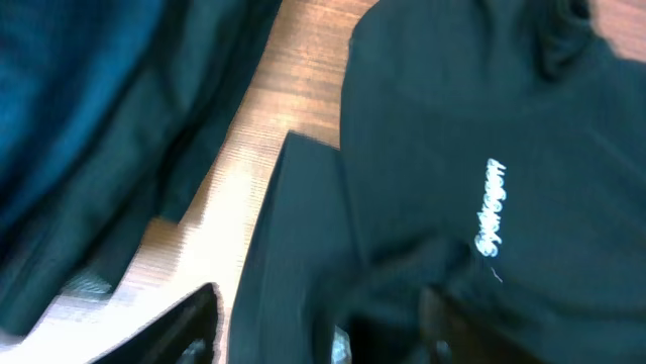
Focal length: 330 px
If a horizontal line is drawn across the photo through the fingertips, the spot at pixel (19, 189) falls above it.
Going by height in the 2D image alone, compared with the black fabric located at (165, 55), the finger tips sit lower.
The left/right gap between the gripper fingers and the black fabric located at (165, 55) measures 74 millimetres to the left.
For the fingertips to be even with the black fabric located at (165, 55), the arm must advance 92 millimetres.
